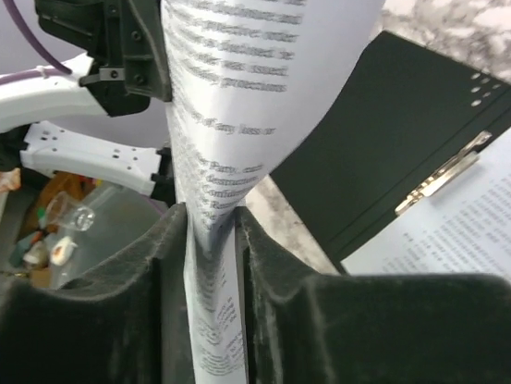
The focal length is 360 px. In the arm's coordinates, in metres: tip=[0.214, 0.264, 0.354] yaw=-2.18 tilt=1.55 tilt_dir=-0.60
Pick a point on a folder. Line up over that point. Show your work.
Folder: at (414, 115)
Going straight down, the gripper lands at: (428, 351)
Error right in the picture: about 0.079 m, ignoring height (the point only appears left of the landing spot because of the viewpoint)
Error up in the picture: about 0.283 m
Picture right, in the arm's axes = (cos(yaw), sin(yaw)) = (cos(-2.18), sin(-2.18)) = (-0.572, -0.820)
Picture up, in the arm's axes = (-sin(yaw), cos(yaw)) = (0.820, -0.572)
Move = error right * picture right + error up * picture up = 0.079 * (-0.572, -0.820) + 0.283 * (0.820, -0.572) = (0.187, -0.227) m
New position = tip + move = (0.214, 0.264) + (0.187, -0.227) = (0.401, 0.037) m
Distance to move = sqrt(0.187^2 + (-0.227)^2) = 0.294 m
Already lined up (within 0.02 m)? 0.294 >= 0.02, so no
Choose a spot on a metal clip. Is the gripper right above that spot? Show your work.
Metal clip: at (466, 157)
Going straight down, the gripper lands at: (428, 351)
Error right in the picture: about 0.108 m
Error up in the picture: about 0.189 m
Picture right, in the arm's axes = (cos(yaw), sin(yaw)) = (cos(-2.18), sin(-2.18)) = (-0.572, -0.820)
Picture up, in the arm's axes = (-sin(yaw), cos(yaw)) = (0.820, -0.572)
Move = error right * picture right + error up * picture up = 0.108 * (-0.572, -0.820) + 0.189 * (0.820, -0.572) = (0.093, -0.197) m
New position = tip + move = (0.214, 0.264) + (0.093, -0.197) = (0.307, 0.067) m
Distance to move = sqrt(0.093^2 + (-0.197)^2) = 0.218 m
Lined up (within 0.02 m)? 0.218 >= 0.02, so no
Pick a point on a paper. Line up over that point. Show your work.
Paper: at (459, 230)
Going straight down, the gripper lands at: (428, 351)
Error right in the picture: about 0.070 m
Error up in the picture: about 0.110 m
Picture right, in the arm's axes = (cos(yaw), sin(yaw)) = (cos(-2.18), sin(-2.18)) = (-0.572, -0.820)
Picture up, in the arm's axes = (-sin(yaw), cos(yaw)) = (0.820, -0.572)
Move = error right * picture right + error up * picture up = 0.070 * (-0.572, -0.820) + 0.110 * (0.820, -0.572) = (0.050, -0.120) m
New position = tip + move = (0.214, 0.264) + (0.050, -0.120) = (0.264, 0.144) m
Distance to move = sqrt(0.050^2 + (-0.120)^2) = 0.130 m
Already lined up (within 0.02 m)? 0.130 >= 0.02, so no
